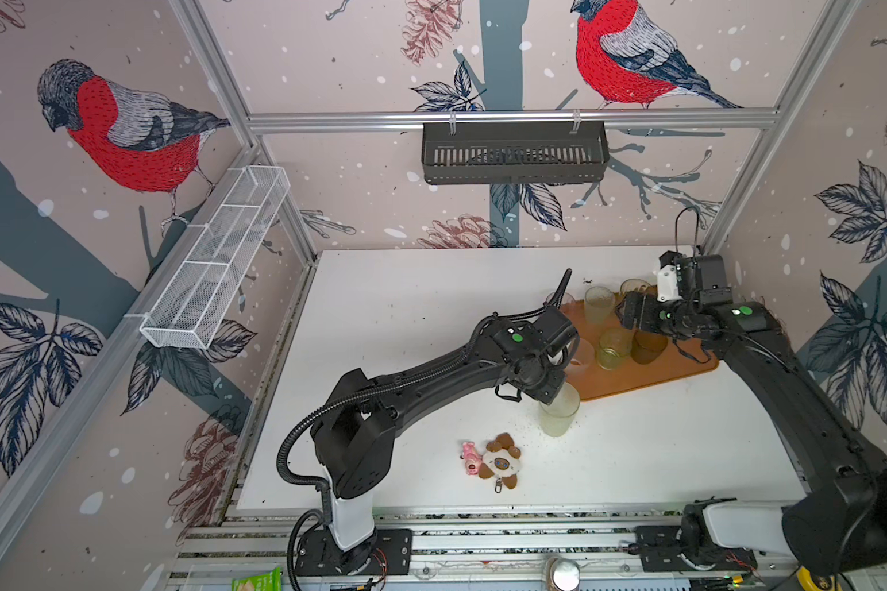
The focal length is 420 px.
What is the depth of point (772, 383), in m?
0.486
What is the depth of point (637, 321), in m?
0.718
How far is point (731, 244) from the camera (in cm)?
117.3
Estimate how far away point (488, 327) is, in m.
0.623
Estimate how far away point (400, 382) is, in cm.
47.8
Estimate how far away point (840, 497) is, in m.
0.390
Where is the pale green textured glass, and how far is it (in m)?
(598, 301), 1.058 m
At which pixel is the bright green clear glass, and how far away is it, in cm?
(614, 348), 99.9 cm
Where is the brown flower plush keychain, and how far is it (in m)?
(501, 457), 0.822 m
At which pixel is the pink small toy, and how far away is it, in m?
(473, 459), 0.814 m
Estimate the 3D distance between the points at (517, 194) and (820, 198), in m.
0.662
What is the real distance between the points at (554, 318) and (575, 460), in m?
0.371
